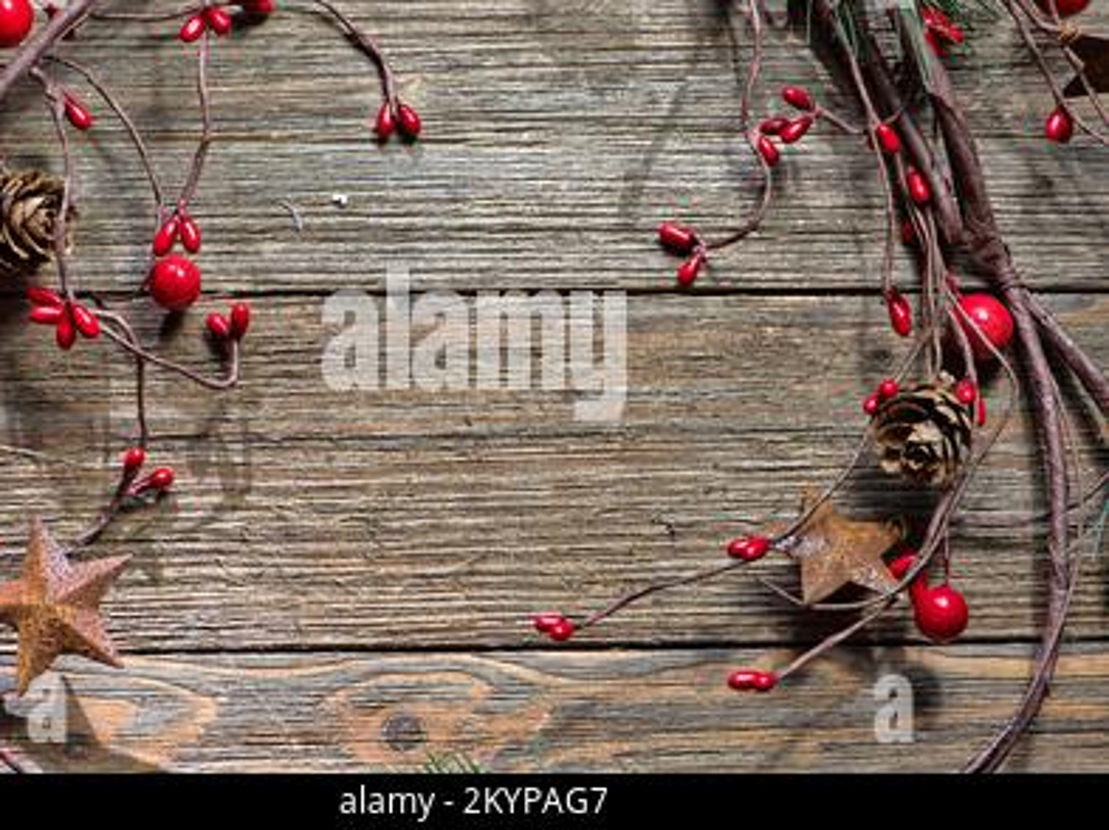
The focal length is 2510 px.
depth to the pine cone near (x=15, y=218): 673 millimetres
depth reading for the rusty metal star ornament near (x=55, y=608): 667 millimetres
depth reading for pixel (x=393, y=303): 710 millimetres
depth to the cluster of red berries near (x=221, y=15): 701 millimetres
